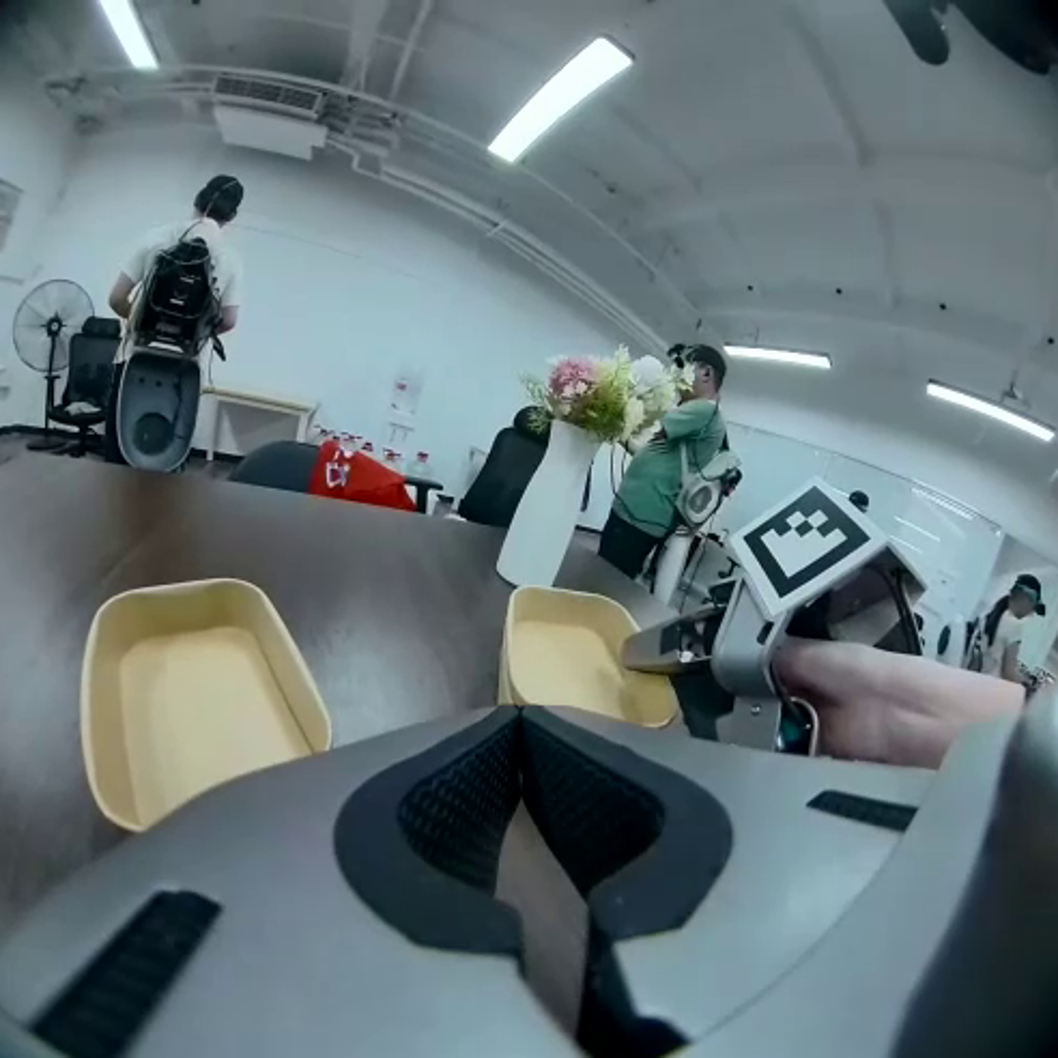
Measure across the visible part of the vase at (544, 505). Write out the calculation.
Real size ≈ 7.7 cm
Opposite edges: (524, 498), (577, 516)
Size in the image = √((577 - 524)² + (516 - 498)²) = 56 px
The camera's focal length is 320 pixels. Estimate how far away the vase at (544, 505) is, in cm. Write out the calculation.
Depth = focal length · real size / size in the image = 320 · 7.7 / 56 = 44.0 cm
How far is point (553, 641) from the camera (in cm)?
29.4
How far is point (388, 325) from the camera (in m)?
2.45
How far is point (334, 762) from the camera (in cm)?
6.6
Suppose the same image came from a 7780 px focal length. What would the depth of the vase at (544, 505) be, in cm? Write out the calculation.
Depth = focal length · real size / size in the image = 7780 · 7.7 / 56 = 1069.8 cm
